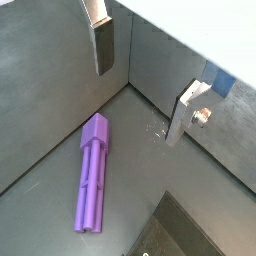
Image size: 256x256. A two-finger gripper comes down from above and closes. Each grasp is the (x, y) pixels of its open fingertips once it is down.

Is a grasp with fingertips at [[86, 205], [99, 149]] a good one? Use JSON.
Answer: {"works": false, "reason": "too_narrow"}

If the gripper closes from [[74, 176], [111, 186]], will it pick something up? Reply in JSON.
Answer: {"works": true}

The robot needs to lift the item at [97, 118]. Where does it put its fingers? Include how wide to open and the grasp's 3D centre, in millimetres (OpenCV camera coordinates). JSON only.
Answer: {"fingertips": [[72, 162], [110, 163]], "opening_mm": 72, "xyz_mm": [-61, 47, 287]}

